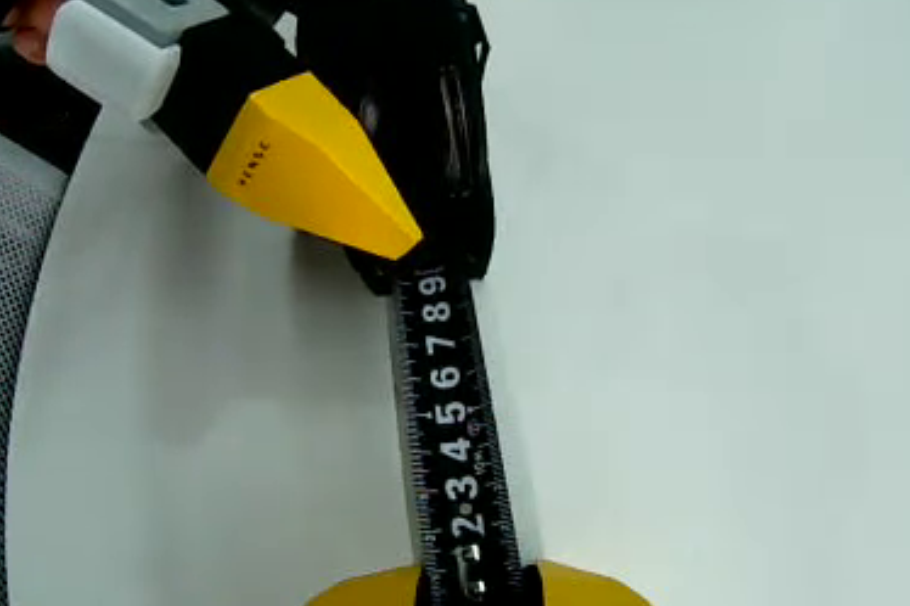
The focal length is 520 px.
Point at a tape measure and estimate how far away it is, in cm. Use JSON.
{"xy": [470, 565], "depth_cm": 10.6}
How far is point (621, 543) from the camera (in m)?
0.125
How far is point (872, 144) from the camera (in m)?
0.176
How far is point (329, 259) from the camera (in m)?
0.167
